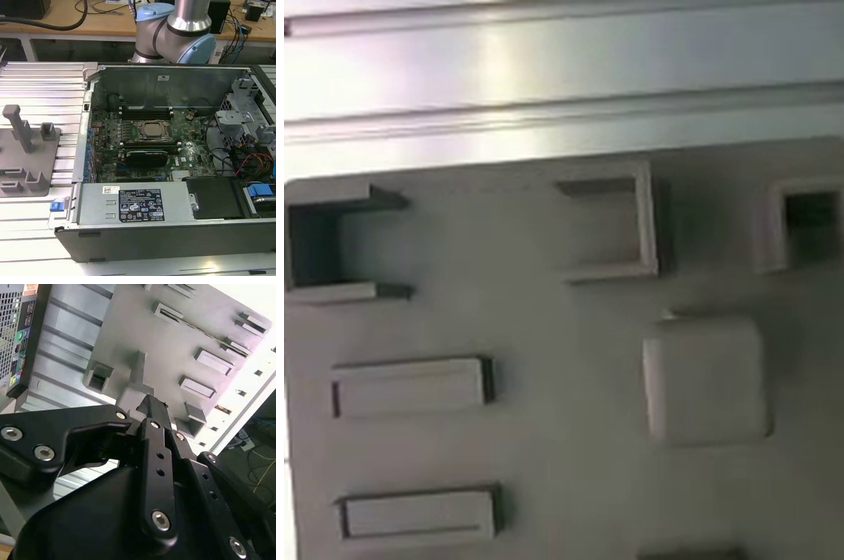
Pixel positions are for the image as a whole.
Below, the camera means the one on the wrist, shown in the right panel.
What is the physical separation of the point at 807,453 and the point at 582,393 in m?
0.086

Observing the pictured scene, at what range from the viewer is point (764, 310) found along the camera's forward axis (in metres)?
0.363

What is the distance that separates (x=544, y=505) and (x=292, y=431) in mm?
96

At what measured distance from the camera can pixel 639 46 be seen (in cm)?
37.5

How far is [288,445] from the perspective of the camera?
387 millimetres

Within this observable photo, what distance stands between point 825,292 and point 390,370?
16.0 cm

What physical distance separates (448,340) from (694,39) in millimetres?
145

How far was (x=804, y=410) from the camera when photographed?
0.362 m

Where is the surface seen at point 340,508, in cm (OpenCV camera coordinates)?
(-7.8, 8.1, 36.5)

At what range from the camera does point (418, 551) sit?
1.224 ft

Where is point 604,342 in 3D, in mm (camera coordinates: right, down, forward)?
(16, 23, 367)

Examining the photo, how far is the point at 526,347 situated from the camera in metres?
0.370

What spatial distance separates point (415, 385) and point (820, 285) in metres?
0.151

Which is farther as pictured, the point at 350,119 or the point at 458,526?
the point at 350,119

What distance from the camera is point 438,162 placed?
0.381m

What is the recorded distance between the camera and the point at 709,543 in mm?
363

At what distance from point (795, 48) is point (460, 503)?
20.8 cm

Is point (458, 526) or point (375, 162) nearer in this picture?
point (458, 526)

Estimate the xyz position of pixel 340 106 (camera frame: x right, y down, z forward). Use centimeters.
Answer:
(-8.3, -6.6, 38.7)

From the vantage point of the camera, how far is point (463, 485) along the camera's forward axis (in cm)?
37.1
